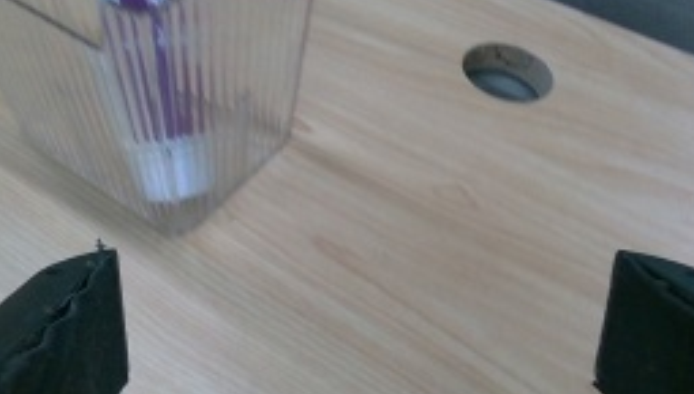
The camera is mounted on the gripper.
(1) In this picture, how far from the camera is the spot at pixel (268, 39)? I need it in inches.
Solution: approx. 8.3 inches
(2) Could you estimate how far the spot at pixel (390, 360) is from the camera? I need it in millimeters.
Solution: approx. 214 millimeters
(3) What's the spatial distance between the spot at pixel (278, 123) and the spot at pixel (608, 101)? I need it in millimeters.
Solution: approx. 183 millimeters
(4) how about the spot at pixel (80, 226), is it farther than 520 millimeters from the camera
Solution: no
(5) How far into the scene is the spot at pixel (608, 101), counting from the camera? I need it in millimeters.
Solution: approx. 327 millimeters
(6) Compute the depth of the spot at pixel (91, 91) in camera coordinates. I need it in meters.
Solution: approx. 0.190 meters
